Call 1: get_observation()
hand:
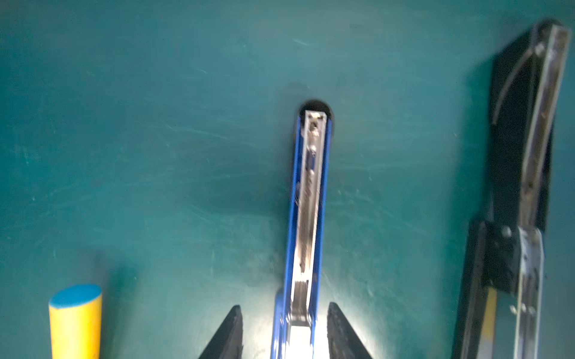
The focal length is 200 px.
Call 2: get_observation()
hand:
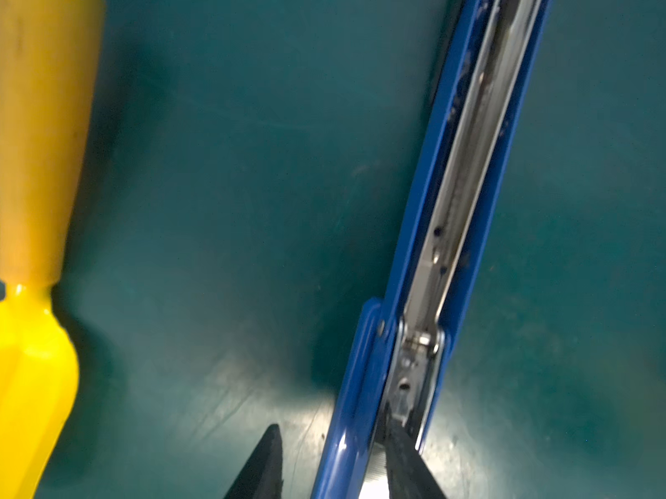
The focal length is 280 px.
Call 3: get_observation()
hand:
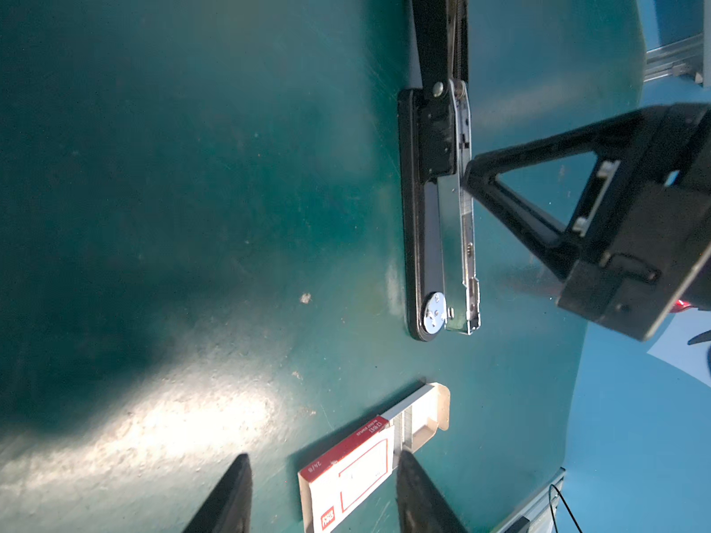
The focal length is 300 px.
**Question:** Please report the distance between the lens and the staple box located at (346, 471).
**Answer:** 7in

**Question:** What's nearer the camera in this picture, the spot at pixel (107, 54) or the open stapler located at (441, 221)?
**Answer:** The spot at pixel (107, 54)

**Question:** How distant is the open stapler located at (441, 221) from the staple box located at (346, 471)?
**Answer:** 6in

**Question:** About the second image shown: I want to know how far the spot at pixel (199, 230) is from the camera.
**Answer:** 5in

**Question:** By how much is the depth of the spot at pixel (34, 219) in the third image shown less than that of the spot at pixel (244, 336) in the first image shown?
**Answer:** 3in

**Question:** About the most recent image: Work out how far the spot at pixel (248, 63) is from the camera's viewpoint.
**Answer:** 5in

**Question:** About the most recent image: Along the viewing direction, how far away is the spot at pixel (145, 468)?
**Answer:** 4in

